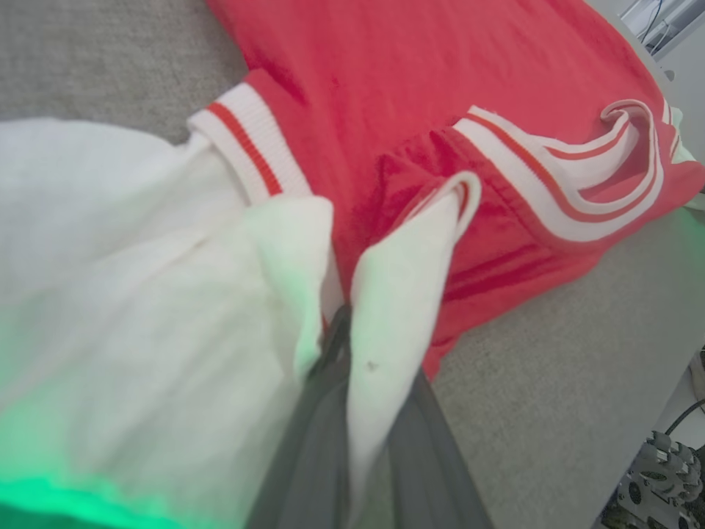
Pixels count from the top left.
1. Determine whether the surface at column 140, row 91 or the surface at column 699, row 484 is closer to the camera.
surface at column 140, row 91
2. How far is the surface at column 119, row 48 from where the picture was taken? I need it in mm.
94
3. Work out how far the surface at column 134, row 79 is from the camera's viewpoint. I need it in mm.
95
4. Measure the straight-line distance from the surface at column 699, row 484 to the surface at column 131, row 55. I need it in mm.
656
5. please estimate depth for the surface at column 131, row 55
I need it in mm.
96
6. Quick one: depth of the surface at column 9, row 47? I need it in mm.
80
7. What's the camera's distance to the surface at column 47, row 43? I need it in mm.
85
